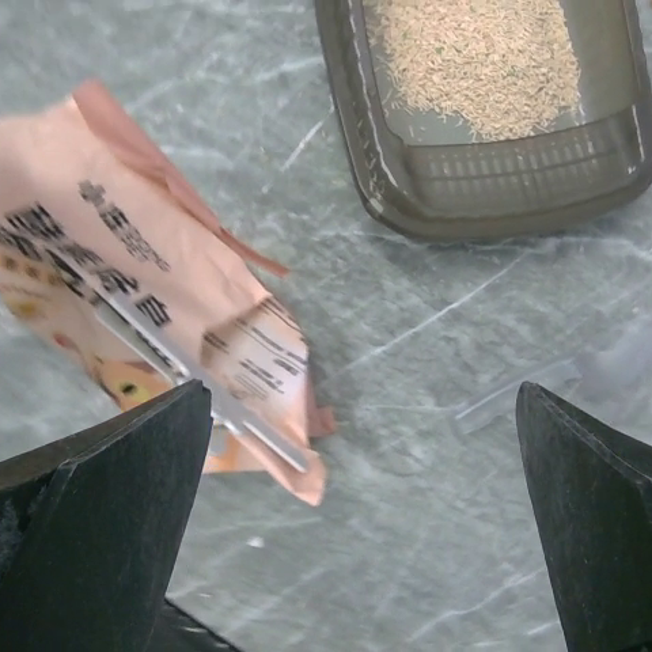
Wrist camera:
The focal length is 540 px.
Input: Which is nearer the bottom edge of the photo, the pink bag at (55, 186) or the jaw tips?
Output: The jaw tips.
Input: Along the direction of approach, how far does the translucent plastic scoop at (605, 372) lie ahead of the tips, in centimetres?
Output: 19.7 centimetres.
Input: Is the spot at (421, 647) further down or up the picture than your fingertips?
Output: Down.
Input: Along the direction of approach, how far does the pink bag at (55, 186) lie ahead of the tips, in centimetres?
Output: 16.3 centimetres.
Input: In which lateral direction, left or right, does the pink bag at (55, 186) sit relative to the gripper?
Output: Left.
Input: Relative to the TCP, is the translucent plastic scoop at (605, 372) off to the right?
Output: Yes.
